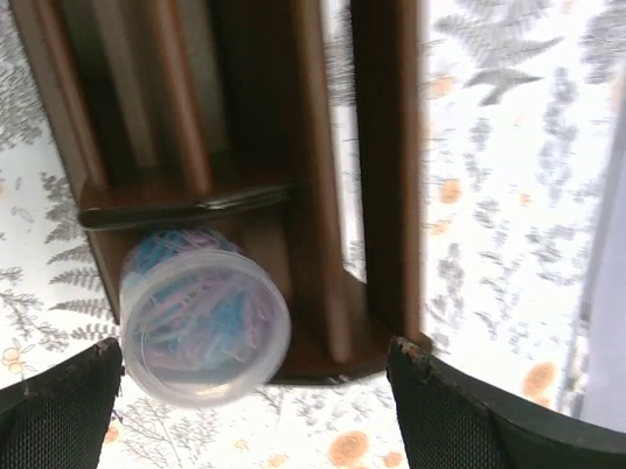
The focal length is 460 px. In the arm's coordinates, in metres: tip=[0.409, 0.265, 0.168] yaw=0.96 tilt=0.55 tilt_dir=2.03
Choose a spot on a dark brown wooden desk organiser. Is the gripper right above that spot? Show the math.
Dark brown wooden desk organiser: at (385, 175)
Spot straight below the gripper: (233, 308)
Gap right in the image ≈ 0.061 m
Gap up in the image ≈ 0.047 m
Image right, in the arm's axes = (cos(yaw), sin(yaw)) = (cos(0.96), sin(0.96)) = (0.574, 0.819)
Image up, in the arm's axes = (-sin(yaw), cos(yaw)) = (-0.819, 0.574)
Move = gap right × image right + gap up × image up = 0.061 × (0.574, 0.819) + 0.047 × (-0.819, 0.574) = (-0.003, 0.077) m
New position = tip + move = (0.409, 0.265) + (-0.003, 0.077) = (0.406, 0.342) m
Distance to move = √((-0.003)² + 0.077²) = 0.077 m
Lined up (within 0.02 m)? 0.077 ≥ 0.02, so no
